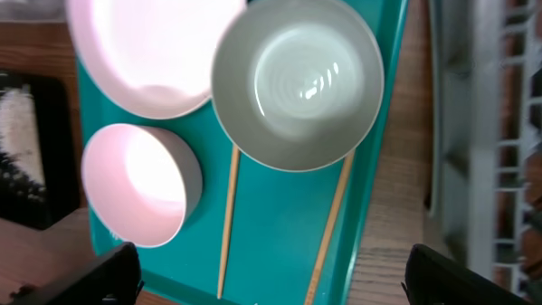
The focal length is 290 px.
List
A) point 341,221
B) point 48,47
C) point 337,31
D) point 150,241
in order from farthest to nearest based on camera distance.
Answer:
point 48,47
point 150,241
point 341,221
point 337,31

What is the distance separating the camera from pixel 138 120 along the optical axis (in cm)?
30.9

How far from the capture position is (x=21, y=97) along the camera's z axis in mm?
361

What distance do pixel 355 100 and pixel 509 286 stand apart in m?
0.176

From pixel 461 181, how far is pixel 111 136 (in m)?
0.277

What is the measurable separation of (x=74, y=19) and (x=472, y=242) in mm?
354

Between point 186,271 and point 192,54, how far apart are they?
236mm

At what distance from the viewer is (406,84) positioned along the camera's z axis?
0.710 ft

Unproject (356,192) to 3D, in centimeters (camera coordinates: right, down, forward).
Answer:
(7.1, 3.3, 24.2)

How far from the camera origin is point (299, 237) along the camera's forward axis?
0.897 ft

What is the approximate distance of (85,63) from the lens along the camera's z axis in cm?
28.1

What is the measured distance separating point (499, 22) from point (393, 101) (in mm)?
113

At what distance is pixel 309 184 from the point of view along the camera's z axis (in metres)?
0.257

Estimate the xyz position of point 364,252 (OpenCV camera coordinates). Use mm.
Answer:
(83, 89, 260)

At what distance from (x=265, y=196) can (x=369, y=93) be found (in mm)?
135

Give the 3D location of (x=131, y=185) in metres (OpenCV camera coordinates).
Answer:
(-0.150, 0.036, 0.315)

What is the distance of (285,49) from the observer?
0.227 meters

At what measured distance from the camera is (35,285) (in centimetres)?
45.9

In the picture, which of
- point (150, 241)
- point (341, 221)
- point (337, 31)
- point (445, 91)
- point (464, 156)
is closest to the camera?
point (464, 156)

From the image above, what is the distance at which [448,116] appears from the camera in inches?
6.44

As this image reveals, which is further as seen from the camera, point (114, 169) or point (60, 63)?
point (60, 63)

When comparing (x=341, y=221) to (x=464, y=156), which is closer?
(x=464, y=156)

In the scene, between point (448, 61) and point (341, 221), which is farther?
point (341, 221)
